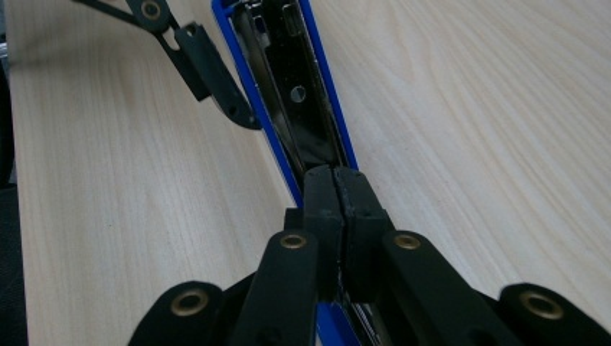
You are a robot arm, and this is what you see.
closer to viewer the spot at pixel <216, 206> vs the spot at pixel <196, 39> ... the spot at pixel <196, 39>
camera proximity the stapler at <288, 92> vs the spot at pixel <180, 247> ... the stapler at <288, 92>
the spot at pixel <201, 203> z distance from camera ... 17.1 cm
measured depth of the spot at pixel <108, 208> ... 17.1 cm
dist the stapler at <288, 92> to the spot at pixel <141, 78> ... 15.5 cm
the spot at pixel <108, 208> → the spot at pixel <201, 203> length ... 5.1 cm
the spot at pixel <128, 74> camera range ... 20.4 cm
